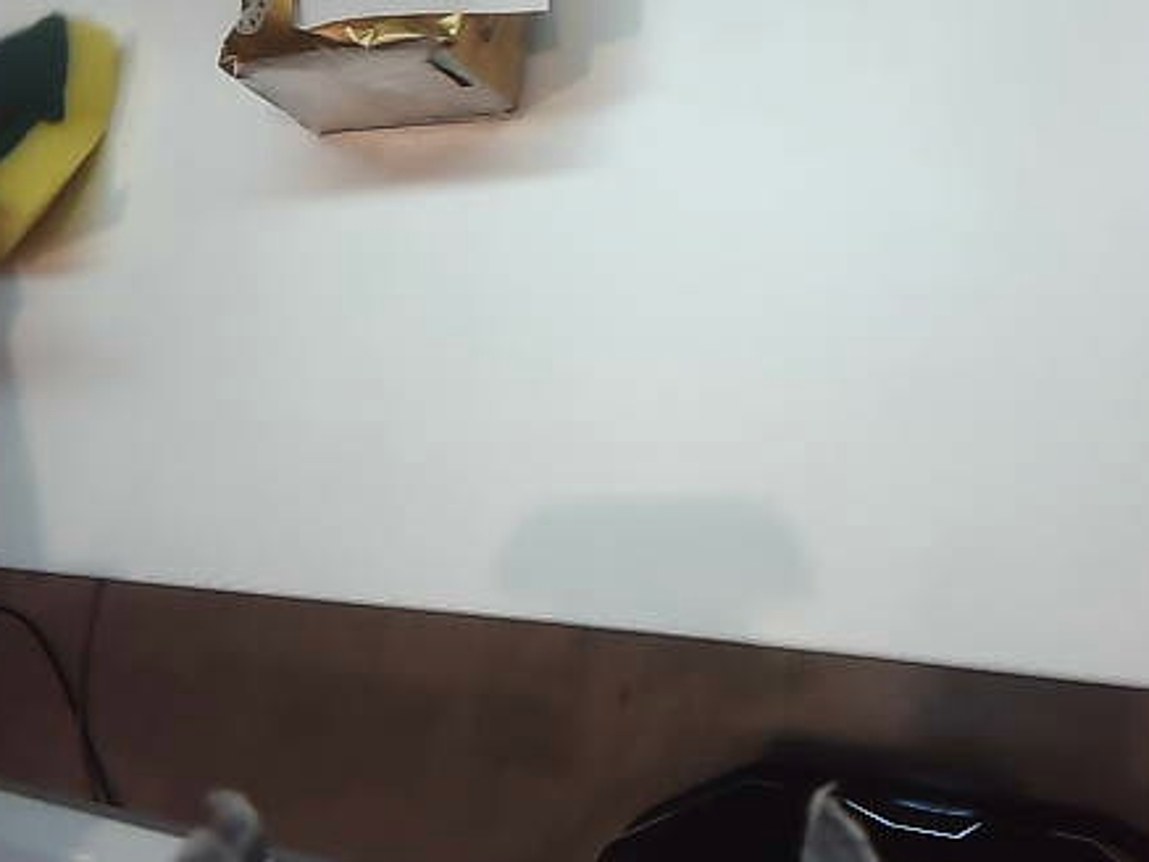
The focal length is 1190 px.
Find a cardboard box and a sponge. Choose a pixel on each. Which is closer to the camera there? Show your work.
Cardboard box: pixel (377, 69), depth ≈ 41.0 cm
Sponge: pixel (43, 80), depth ≈ 54.3 cm
Compare the depths: 41.0 < 54.3
Closer to the camera: cardboard box
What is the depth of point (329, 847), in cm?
131.0
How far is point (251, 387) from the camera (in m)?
0.460
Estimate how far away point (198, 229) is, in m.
0.498
